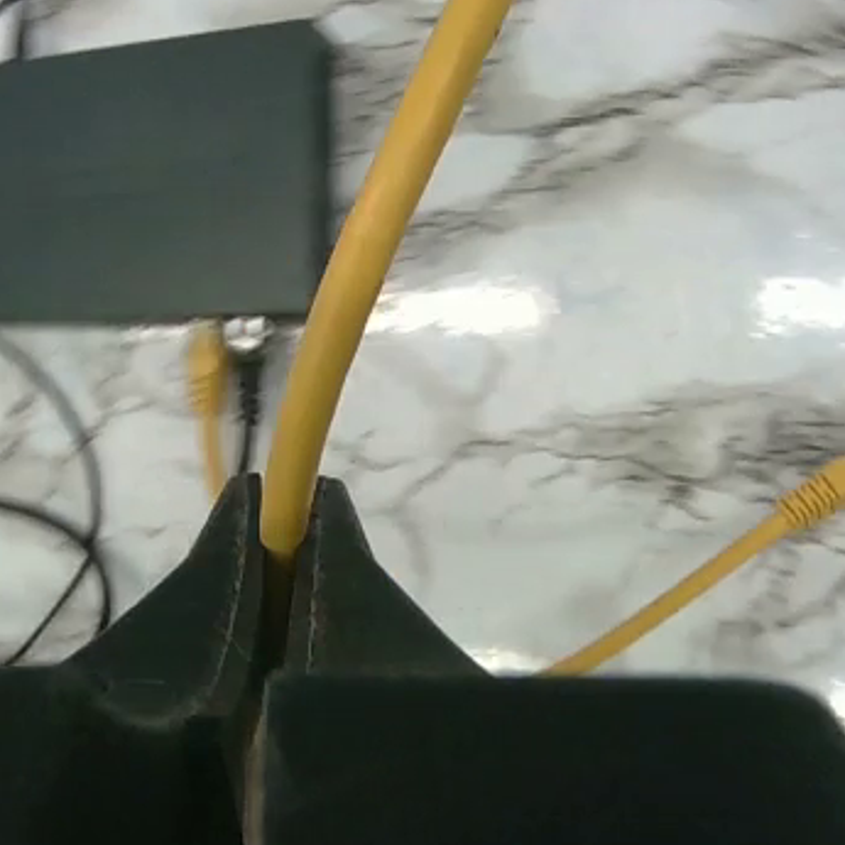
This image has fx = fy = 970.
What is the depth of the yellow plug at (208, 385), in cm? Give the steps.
Physical size ≈ 6.3 cm
Edge pixels: (208, 324), (208, 491)
Size in pixels = 491 − 324 = 167 px
Depth = focal length × physical size ÷ size in pixels = 970 × 6.3 ÷ 167 = 36.6 cm
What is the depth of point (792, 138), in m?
0.289
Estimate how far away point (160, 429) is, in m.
0.366
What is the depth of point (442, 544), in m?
0.326
